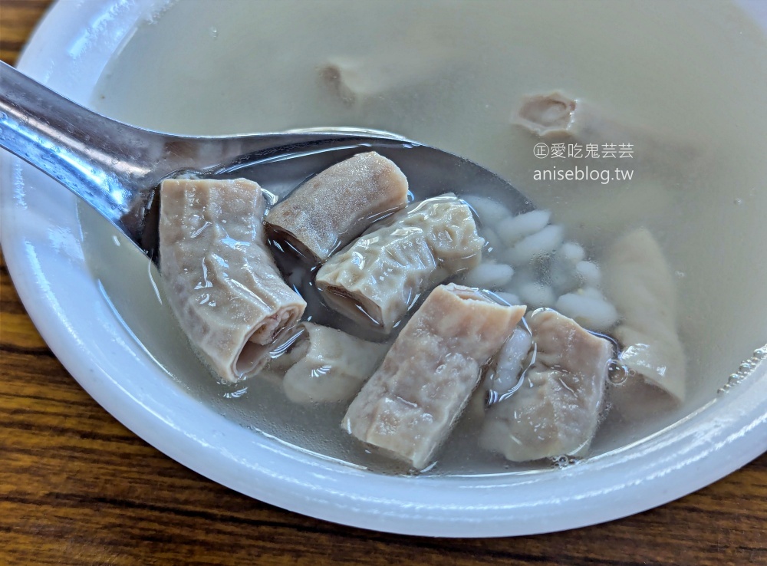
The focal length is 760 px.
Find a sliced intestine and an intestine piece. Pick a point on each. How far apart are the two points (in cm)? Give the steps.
Sliced intestine: pixel (429, 373), depth ~ 11.2 cm
Intestine piece: pixel (222, 274), depth ~ 11.6 cm
Difference across the image ~ 3.5 cm
Depth difference = 11.6 - 11.2 = 0.4 cm
Distance = sqrt(difference across the image**2 + depth difference**2) = sqrt(3.5**2 + 0.4**2) = 3.5 cm
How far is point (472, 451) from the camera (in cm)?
11.5
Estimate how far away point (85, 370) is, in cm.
10.8
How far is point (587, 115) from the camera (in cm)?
14.7
